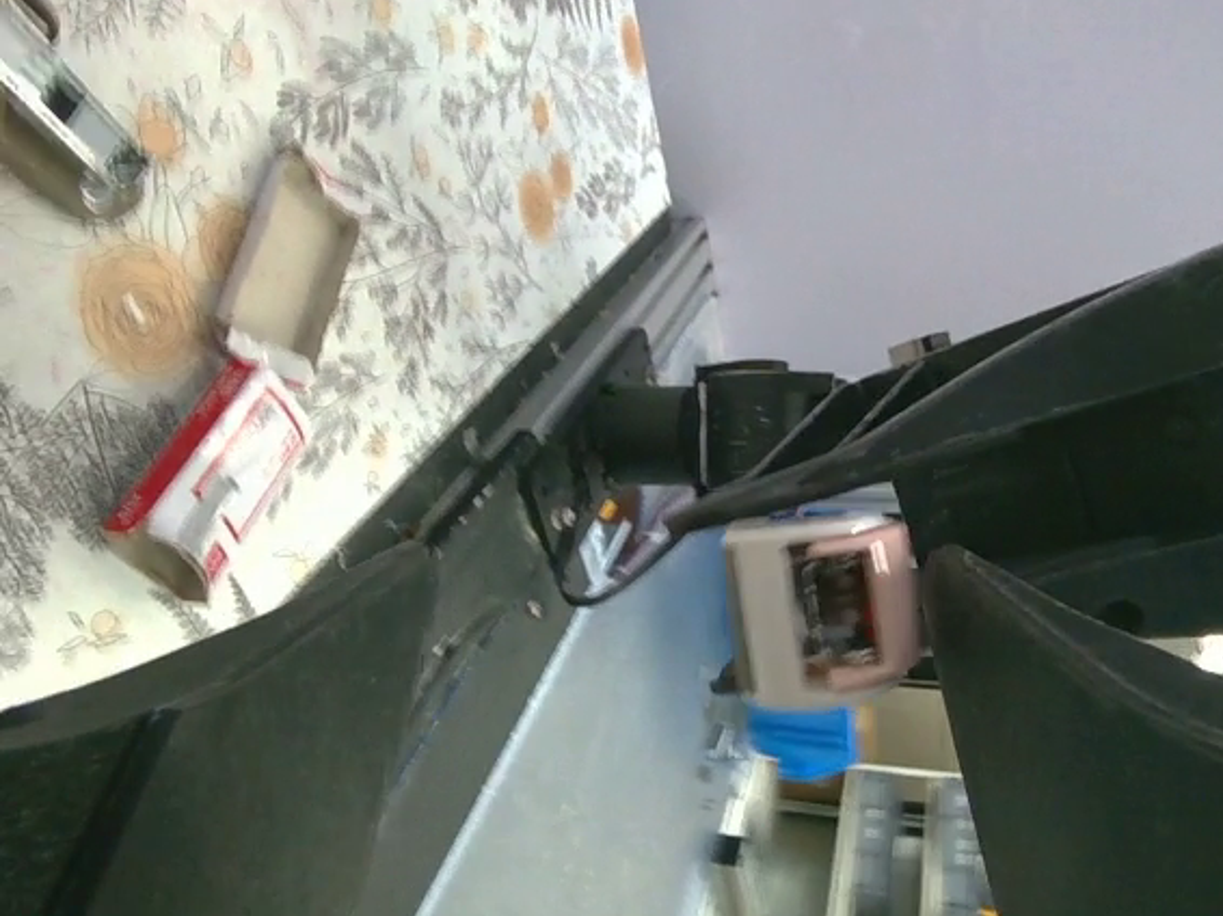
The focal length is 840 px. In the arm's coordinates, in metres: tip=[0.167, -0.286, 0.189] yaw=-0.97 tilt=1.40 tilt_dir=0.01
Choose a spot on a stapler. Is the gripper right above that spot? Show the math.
Stapler: at (65, 145)
Where the gripper would land: left of the image
Offset right in the image ≈ 0.004 m
Offset up in the image ≈ 0.100 m
Image right, in the arm's axes = (cos(yaw), sin(yaw)) = (cos(-0.97), sin(-0.97)) = (0.565, -0.825)
Image up, in the arm's axes = (-sin(yaw), cos(yaw)) = (0.825, 0.565)
Move = offset right × image right + offset up × image up = 0.004 × (0.565, -0.825) + 0.100 × (0.825, 0.565) = (0.085, 0.053) m
Target = tip + move = (0.167, -0.286) + (0.085, 0.053) = (0.252, -0.233) m
Length of the move = √(0.085² + 0.053²) = 0.100 m
Lined up (within 0.02 m)? 0.100 ≥ 0.02, so no
